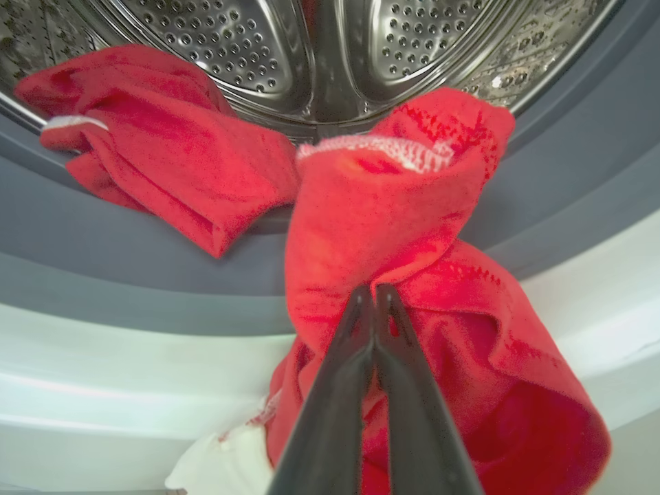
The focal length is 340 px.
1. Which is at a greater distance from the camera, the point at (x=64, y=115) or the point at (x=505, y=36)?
The point at (x=505, y=36)
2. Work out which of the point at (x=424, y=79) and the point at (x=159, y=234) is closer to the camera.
The point at (x=159, y=234)
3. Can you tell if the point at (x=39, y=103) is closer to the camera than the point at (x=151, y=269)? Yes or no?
No
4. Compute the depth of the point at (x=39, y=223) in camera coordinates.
14.8 cm
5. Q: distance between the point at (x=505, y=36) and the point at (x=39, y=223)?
41.0 cm
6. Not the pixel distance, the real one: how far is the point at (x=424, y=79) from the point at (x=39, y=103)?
36.4 cm
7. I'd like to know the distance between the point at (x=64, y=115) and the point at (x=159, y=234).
8.3 cm
